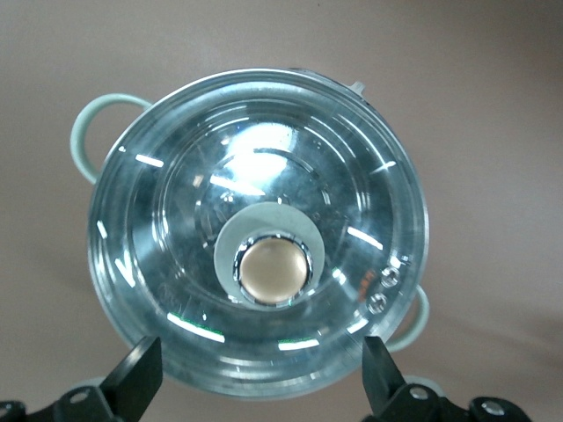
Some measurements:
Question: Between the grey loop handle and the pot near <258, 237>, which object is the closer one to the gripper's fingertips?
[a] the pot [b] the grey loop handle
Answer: a

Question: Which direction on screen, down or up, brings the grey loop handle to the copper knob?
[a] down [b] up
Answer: a

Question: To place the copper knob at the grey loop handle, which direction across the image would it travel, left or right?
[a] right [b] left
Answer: b

